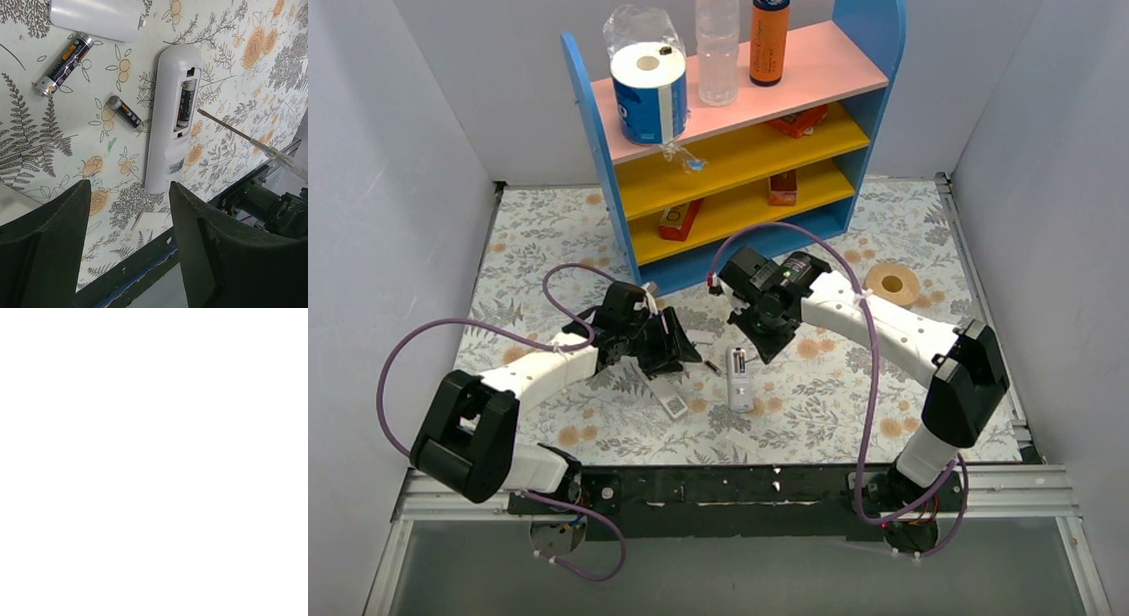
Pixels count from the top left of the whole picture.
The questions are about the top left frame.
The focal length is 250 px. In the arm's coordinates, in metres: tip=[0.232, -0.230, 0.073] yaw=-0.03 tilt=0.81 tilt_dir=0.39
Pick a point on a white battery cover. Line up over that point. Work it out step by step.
White battery cover: pixel (98, 11)
Spot straight below the gripper: (77, 150)
Gap right in the picture: about 0.021 m
Gap up in the picture: about 0.088 m
Picture right, in the arm's axes = (cos(yaw), sin(yaw)) = (cos(-0.03), sin(-0.03)) = (1.000, -0.030)
Picture up, in the arm's axes = (-sin(yaw), cos(yaw)) = (0.030, 1.000)
Move = gap right * picture right + gap up * picture up = 0.021 * (1.000, -0.030) + 0.088 * (0.030, 1.000) = (0.024, 0.087) m
Goal = tip + move = (0.232, -0.230) + (0.024, 0.087) = (0.256, -0.143) m
Distance to move = sqrt(0.024^2 + 0.087^2) = 0.090 m
Lined up before moving (within 0.02 m)? 0.090 >= 0.02, so no
